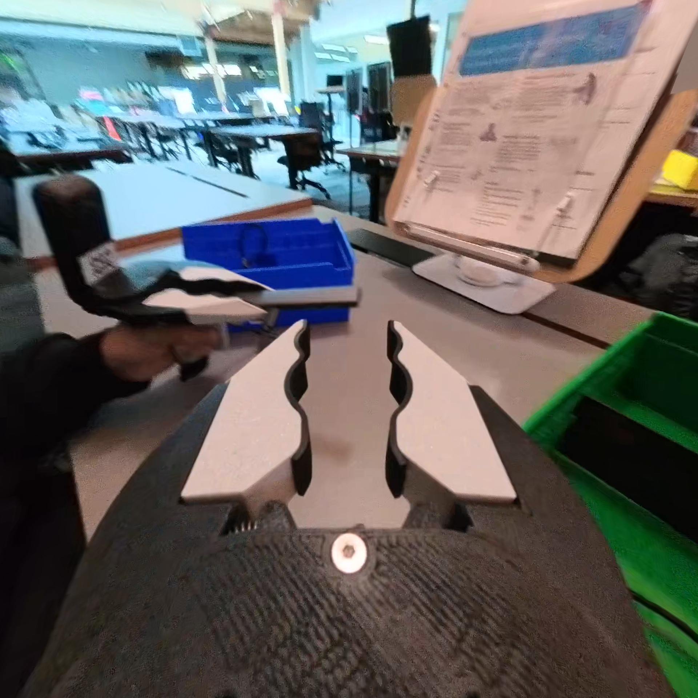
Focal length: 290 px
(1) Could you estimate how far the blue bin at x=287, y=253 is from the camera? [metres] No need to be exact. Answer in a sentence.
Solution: The estimated depth of the blue bin at x=287, y=253 from the camera is 0.57m.
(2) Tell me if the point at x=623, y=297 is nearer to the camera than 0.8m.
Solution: Nope
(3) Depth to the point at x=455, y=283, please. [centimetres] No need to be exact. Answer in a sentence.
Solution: The point at x=455, y=283 has a depth from the camera of 56cm.
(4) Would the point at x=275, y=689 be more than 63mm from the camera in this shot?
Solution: Nope
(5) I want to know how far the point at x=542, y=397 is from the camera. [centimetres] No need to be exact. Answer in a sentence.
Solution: The z-distance from the camera to the point at x=542, y=397 is 35cm.
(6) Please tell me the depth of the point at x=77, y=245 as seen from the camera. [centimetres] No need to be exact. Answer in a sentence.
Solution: Looking through the camera, the point at x=77, y=245 is about 24cm away.
